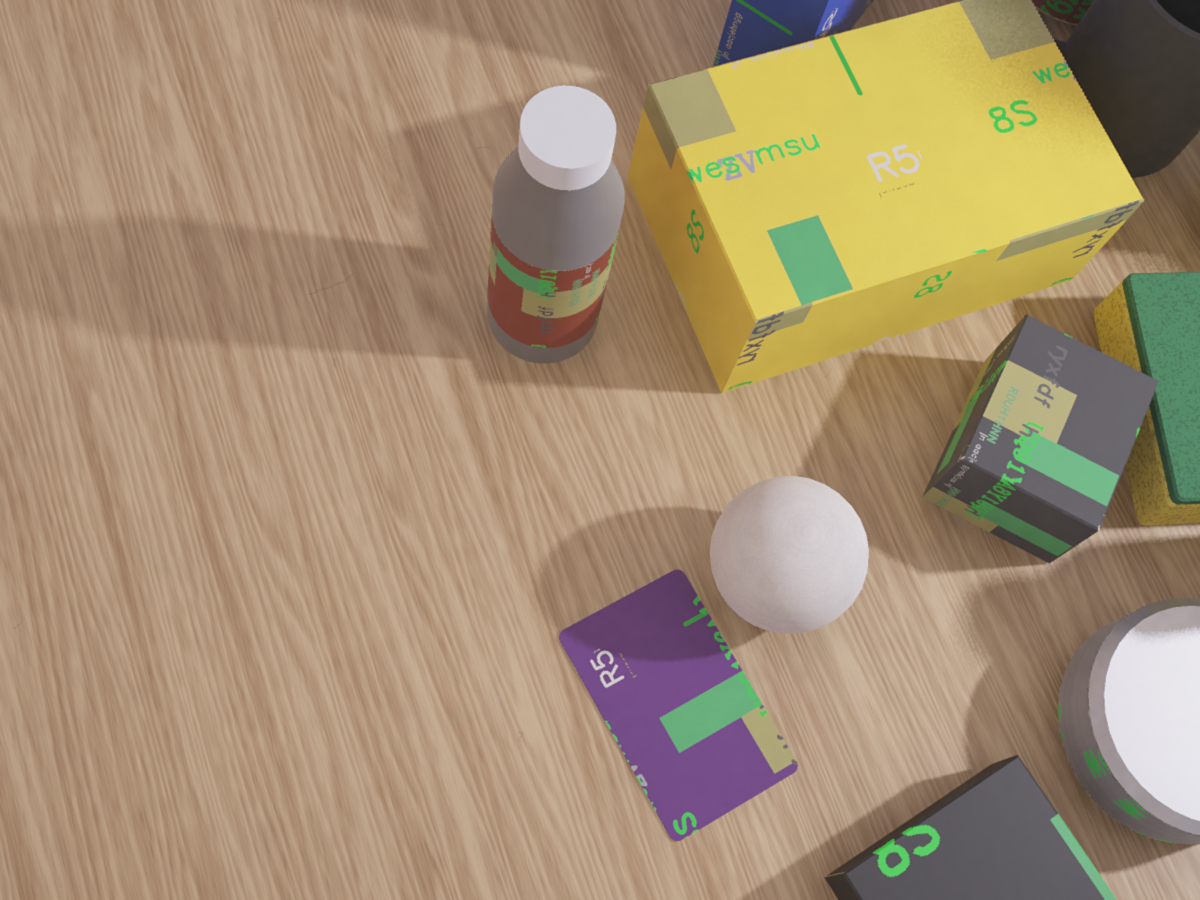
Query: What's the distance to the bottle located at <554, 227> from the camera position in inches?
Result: 17.8
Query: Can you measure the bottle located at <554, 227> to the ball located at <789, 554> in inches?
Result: 5.3
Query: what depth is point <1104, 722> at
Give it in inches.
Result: 19.0
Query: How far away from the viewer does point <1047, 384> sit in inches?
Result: 20.2
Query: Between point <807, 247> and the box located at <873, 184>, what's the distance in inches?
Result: 1.5
